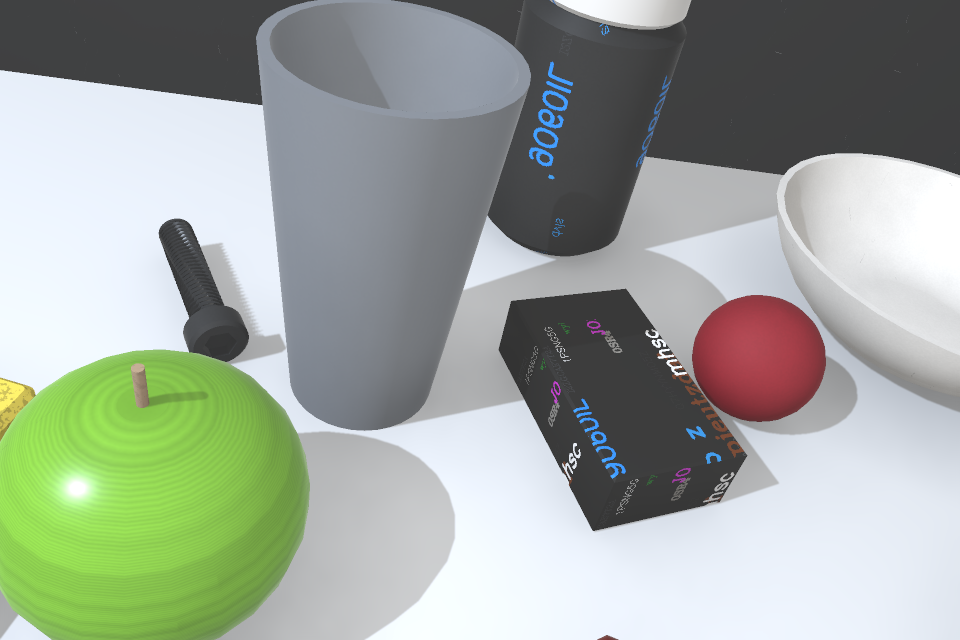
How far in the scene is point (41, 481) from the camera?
15.5 cm

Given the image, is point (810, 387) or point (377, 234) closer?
point (377, 234)

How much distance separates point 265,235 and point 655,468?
0.17 meters

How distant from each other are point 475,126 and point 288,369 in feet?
0.39

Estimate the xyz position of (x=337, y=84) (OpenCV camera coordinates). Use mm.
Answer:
(-39, -65, 226)

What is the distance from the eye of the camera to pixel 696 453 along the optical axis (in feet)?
0.77

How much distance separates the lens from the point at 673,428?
0.24 meters

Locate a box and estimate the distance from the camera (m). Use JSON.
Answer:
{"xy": [617, 408], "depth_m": 0.243}

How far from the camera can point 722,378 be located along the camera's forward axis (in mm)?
264

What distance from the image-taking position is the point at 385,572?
0.710ft

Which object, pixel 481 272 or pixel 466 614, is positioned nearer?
pixel 466 614

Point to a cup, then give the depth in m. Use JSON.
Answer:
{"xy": [379, 190], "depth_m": 0.186}

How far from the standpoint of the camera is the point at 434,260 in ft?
0.68

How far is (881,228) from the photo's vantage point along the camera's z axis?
1.220 feet

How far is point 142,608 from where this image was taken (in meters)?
0.16

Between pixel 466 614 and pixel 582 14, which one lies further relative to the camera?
pixel 582 14

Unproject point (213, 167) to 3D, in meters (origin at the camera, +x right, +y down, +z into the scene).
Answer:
(-0.112, -0.064, 0.345)

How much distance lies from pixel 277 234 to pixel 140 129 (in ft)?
0.59

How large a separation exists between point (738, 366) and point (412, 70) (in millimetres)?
135
